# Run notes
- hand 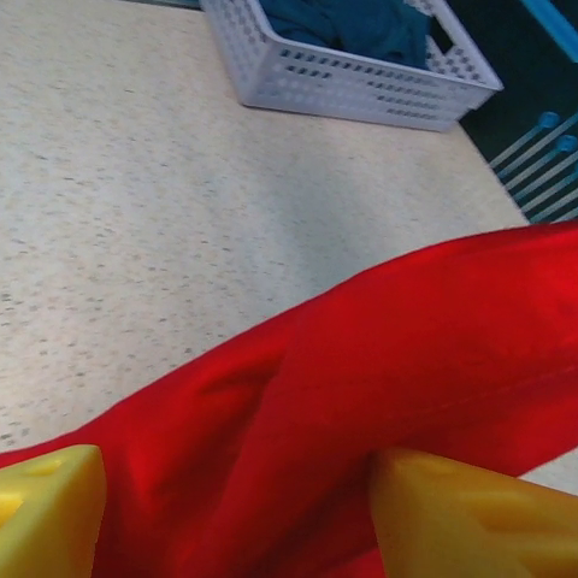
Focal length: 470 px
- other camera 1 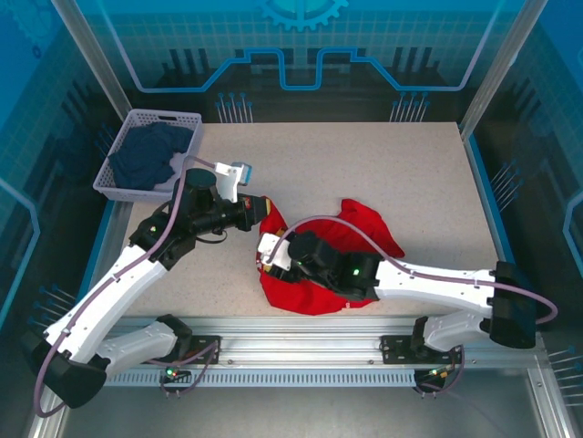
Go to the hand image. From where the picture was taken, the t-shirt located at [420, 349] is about 0.086 m away.
